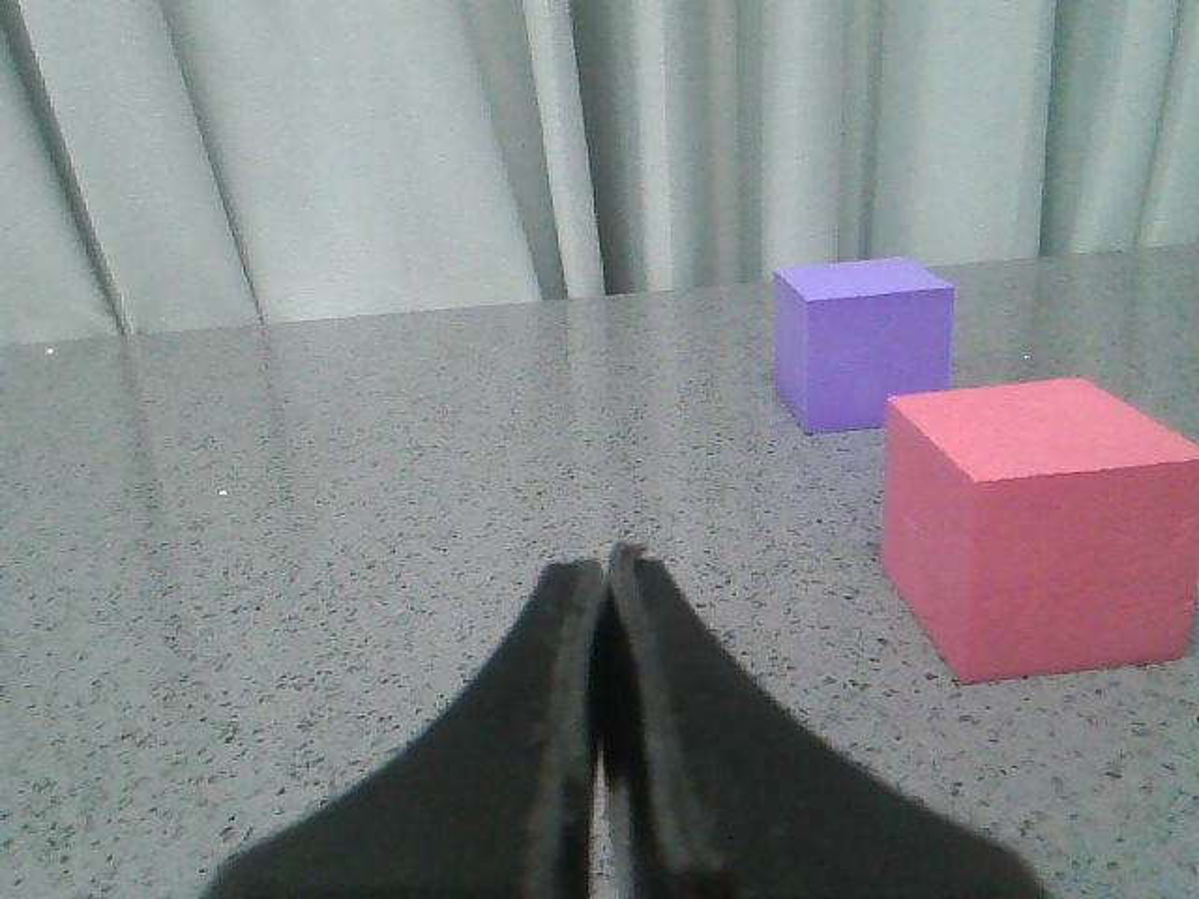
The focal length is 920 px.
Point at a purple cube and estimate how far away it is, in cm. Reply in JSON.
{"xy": [864, 328], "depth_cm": 37.9}
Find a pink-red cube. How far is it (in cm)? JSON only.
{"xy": [1042, 501], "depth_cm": 22.2}
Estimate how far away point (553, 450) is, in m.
0.40
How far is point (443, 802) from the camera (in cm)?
6.5
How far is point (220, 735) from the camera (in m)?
0.25
